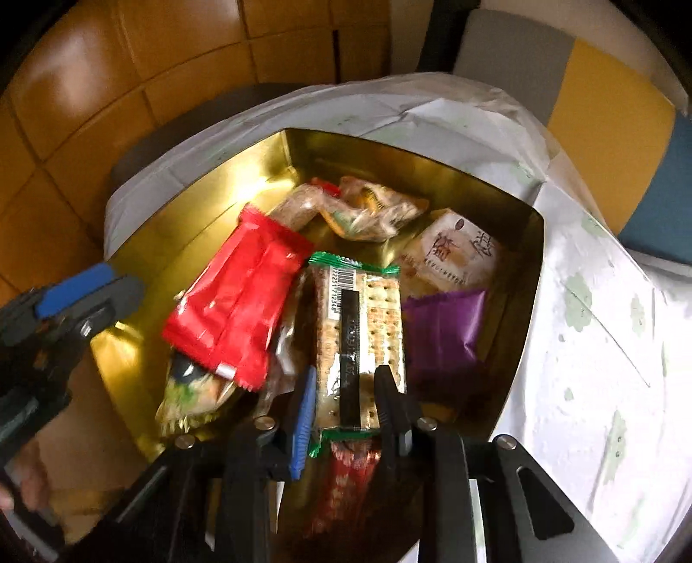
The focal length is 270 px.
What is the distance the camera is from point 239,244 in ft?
0.52

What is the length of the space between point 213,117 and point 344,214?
1.917 ft

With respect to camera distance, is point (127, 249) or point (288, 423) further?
point (127, 249)

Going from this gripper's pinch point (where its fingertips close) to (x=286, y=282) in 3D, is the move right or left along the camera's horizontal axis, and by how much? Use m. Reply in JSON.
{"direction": "left", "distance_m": 0.036}

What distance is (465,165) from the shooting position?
0.878ft

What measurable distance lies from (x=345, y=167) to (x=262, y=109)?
0.34 m

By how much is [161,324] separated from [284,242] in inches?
5.03

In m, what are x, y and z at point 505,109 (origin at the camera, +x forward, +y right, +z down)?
(0.458, 0.423, -0.506)

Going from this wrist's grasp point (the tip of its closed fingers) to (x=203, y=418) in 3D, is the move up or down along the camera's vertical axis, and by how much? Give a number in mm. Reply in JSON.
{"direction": "down", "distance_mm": 27}

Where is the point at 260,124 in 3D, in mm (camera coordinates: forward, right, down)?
(353, -139, -296)

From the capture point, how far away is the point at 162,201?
0.930ft

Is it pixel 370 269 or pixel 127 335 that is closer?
pixel 370 269

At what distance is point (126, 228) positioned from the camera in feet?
0.87

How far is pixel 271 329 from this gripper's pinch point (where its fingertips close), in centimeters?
4.9

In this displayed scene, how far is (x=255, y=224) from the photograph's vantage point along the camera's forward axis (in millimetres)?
173

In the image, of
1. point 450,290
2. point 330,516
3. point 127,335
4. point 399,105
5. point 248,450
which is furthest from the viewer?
point 399,105

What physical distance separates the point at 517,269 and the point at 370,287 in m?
0.12

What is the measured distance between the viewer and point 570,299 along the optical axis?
0.587 feet

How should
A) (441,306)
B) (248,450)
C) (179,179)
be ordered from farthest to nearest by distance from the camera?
(179,179) > (441,306) > (248,450)

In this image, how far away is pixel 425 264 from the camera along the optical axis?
167 mm

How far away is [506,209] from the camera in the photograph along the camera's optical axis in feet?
0.56

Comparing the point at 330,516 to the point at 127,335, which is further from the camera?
the point at 127,335

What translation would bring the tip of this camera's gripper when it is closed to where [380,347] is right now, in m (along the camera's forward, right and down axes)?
(0.002, 0.017, -0.015)

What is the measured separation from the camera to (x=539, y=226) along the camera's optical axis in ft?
0.50

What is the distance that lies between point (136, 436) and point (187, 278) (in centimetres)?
14.3

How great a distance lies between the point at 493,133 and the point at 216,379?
21.23 inches

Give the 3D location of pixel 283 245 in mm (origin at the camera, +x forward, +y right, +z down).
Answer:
(176, -42, -40)
